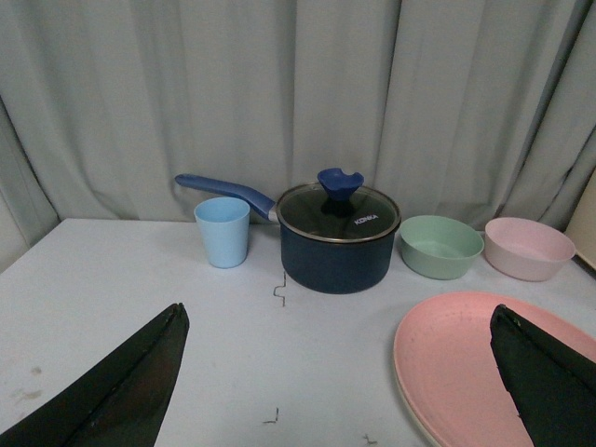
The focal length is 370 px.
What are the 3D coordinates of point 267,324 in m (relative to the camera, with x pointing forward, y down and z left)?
(0.451, 0.116, 0.037)

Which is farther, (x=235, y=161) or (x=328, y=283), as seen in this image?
(x=235, y=161)

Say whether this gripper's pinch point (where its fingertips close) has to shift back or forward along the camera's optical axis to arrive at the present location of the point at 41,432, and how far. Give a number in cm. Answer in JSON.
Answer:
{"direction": "back", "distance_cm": 4.2}

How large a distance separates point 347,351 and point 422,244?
26.4cm

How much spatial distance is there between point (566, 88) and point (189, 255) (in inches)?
22.97

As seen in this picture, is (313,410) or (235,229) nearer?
(313,410)

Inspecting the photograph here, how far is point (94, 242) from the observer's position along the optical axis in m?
0.60

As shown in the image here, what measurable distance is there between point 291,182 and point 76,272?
0.34 meters

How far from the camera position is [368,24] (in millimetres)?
455

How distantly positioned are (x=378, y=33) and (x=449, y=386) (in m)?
0.42

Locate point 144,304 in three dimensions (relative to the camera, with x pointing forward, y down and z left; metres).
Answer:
(0.478, 0.098, 0.198)

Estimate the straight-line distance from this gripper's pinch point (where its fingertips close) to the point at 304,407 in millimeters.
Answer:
294

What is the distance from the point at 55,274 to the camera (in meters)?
0.53

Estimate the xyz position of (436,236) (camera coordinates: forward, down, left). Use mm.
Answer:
(606, 12, -226)

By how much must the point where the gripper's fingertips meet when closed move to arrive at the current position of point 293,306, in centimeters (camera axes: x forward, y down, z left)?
(37.7, 7.9, 1.4)

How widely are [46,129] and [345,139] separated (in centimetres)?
43.8

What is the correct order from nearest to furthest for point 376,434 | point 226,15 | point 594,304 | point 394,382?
point 376,434 → point 394,382 → point 226,15 → point 594,304

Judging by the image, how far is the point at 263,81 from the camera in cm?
49.6

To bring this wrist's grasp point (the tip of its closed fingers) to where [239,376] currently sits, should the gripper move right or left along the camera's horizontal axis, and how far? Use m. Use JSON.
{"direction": "left", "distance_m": 0.069}

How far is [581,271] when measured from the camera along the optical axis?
1.838 feet

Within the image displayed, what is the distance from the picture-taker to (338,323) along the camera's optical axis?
0.45 metres

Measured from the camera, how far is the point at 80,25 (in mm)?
466

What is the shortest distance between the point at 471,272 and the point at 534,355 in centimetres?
51.3

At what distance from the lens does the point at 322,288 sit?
498 millimetres

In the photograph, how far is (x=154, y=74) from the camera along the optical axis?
49.2 centimetres

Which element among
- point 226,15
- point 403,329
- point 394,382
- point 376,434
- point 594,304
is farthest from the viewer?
point 594,304
